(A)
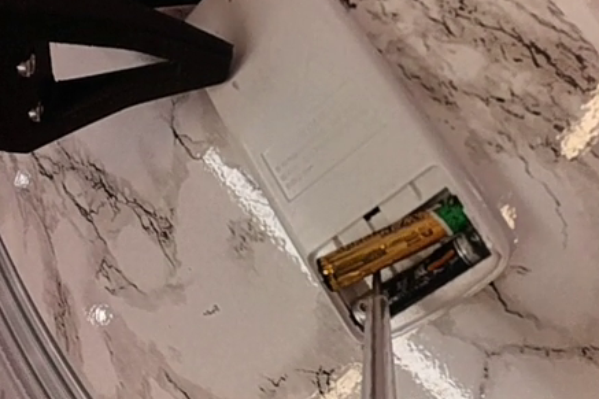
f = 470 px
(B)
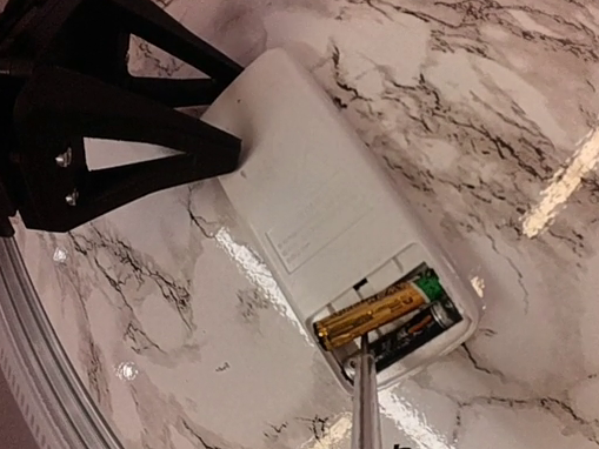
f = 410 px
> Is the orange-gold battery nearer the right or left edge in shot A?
right
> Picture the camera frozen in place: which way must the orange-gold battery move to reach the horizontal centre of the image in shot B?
left
